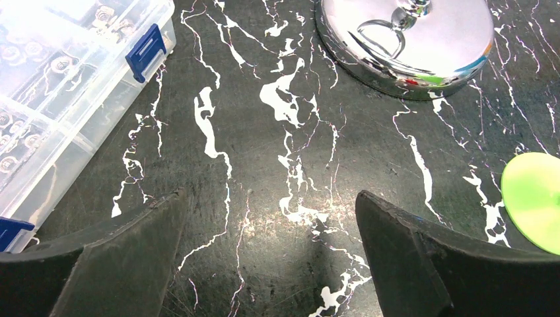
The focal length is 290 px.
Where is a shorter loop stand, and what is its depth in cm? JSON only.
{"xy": [405, 46], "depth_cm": 21.3}
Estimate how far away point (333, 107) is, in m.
0.21
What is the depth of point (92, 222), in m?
0.16
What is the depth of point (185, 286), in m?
0.15
